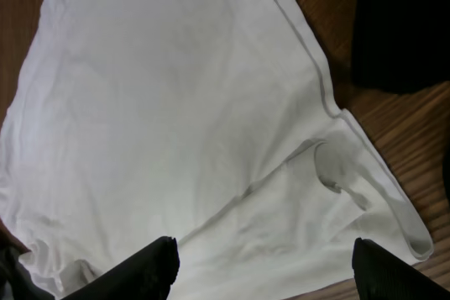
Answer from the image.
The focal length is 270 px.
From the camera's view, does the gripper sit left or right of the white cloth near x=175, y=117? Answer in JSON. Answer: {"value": "right"}
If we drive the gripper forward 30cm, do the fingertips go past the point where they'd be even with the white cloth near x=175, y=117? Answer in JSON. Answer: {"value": true}
